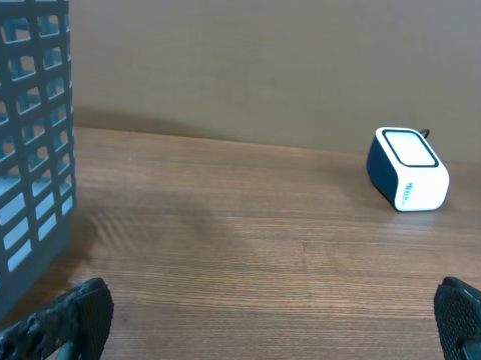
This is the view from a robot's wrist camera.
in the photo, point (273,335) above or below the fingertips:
below
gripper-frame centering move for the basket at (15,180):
18 centimeters to the left; 3 centimeters down
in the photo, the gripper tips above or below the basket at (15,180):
below
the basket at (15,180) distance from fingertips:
23 centimeters
